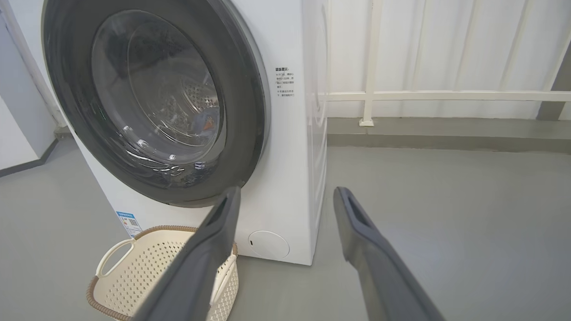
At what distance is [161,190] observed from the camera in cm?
51.7

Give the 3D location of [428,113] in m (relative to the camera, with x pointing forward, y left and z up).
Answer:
(1.197, -0.715, 0.235)

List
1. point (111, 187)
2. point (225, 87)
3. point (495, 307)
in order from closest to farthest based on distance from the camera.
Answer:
point (225, 87) < point (495, 307) < point (111, 187)

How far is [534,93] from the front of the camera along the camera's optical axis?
1.002 m

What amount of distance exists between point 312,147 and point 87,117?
0.477m

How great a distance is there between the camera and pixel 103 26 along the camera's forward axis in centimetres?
39.1

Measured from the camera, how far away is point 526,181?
853 mm

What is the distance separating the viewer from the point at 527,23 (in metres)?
0.898

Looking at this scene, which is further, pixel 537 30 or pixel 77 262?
pixel 537 30

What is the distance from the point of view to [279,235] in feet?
1.807

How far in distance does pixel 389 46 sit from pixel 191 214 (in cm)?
105.2

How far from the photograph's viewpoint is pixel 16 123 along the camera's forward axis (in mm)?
1211

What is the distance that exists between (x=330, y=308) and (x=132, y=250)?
1.552ft

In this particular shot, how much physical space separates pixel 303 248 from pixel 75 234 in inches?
31.02

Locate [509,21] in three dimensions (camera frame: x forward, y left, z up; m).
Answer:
(0.911, -0.889, 0.552)

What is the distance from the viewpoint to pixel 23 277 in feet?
2.053

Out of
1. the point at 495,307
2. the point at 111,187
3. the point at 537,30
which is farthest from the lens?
the point at 537,30

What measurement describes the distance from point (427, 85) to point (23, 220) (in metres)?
1.781

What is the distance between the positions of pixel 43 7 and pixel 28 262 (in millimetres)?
750

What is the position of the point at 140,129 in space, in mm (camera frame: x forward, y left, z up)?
(528, 333, 69)

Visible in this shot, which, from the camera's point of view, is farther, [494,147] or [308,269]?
[494,147]

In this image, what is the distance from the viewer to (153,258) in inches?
23.34

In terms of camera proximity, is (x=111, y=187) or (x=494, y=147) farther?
(x=494, y=147)
